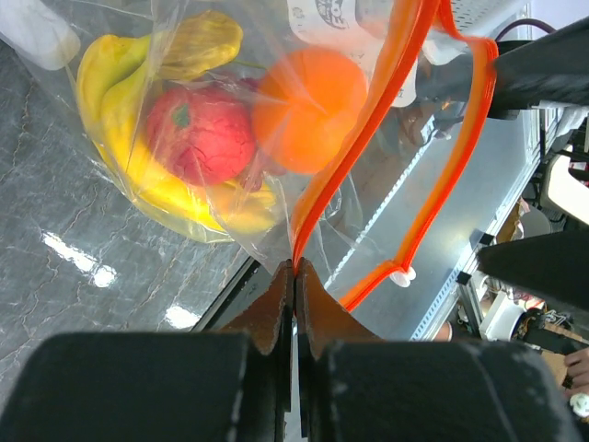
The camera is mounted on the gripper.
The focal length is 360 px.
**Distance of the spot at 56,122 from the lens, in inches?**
roughly 9.5 inches

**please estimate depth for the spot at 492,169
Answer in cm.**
roughly 76.8 centimeters

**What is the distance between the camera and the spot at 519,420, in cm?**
roughly 2.9 centimeters

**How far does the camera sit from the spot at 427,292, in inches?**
roughly 28.9 inches

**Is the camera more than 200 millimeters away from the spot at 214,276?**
yes

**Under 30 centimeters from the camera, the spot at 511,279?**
yes

